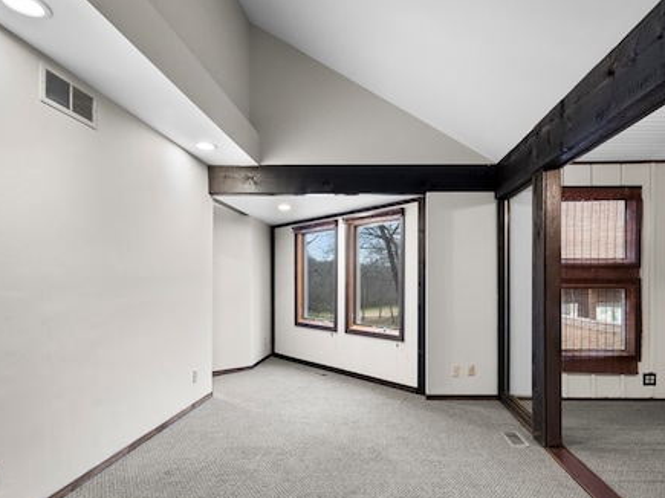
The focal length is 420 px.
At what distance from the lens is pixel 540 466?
2.45 m

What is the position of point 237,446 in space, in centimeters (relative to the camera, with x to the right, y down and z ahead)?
(-65, 139, 296)

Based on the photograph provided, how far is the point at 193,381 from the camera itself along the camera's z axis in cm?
384

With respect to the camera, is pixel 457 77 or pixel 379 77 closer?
pixel 457 77

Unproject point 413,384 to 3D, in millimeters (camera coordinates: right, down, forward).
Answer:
(838, 1384, 4169)

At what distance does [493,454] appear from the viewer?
2.66 m

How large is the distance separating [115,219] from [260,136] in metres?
1.74

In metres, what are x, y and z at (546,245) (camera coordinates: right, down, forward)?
(1.49, -0.02, 2.81)

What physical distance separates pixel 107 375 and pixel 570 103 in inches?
127

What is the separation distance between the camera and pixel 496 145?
140 inches

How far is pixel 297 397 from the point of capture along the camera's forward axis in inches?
162

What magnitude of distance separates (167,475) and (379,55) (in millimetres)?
3296

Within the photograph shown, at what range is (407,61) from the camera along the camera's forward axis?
10.6 ft

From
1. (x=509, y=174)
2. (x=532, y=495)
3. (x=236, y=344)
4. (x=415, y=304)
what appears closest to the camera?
(x=532, y=495)

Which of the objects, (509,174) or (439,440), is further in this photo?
(509,174)

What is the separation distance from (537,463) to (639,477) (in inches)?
22.2

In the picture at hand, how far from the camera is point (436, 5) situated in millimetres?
2442

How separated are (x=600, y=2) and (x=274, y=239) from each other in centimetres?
488

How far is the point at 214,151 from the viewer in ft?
12.4

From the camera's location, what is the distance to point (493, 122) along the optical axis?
3.25 metres

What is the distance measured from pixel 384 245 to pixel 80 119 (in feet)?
10.2

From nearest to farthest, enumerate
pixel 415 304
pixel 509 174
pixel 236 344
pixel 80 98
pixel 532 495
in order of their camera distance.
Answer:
pixel 532 495, pixel 80 98, pixel 509 174, pixel 415 304, pixel 236 344

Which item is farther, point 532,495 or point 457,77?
point 457,77
